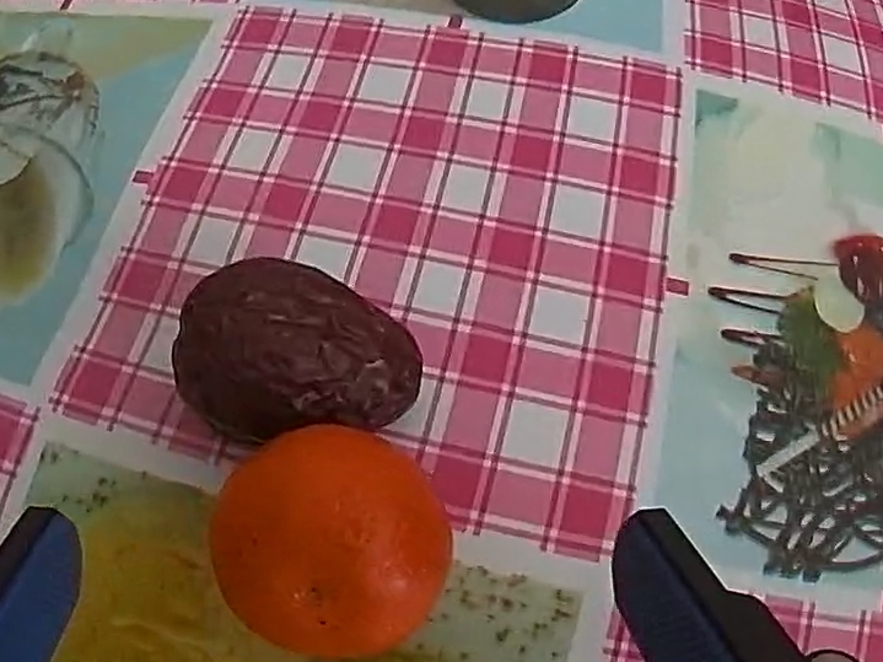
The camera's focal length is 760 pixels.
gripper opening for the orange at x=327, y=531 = 38 millimeters.
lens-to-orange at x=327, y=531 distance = 108 millimeters.
